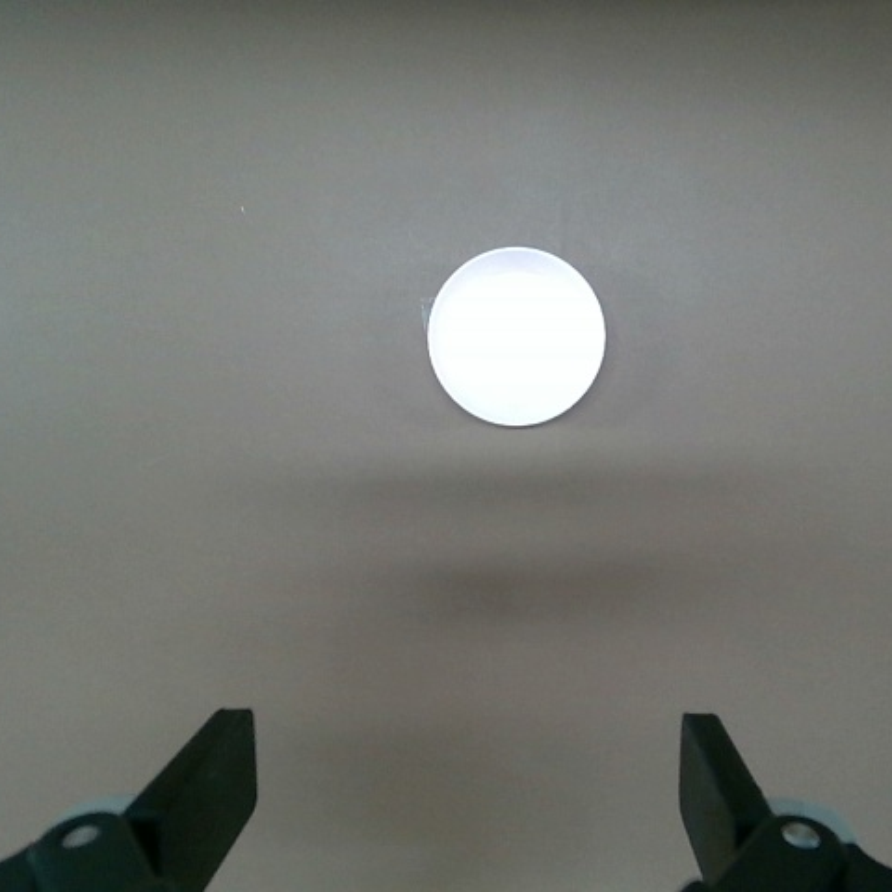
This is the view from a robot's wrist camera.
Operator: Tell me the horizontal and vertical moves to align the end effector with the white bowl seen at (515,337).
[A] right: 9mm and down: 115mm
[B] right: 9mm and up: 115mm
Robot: B
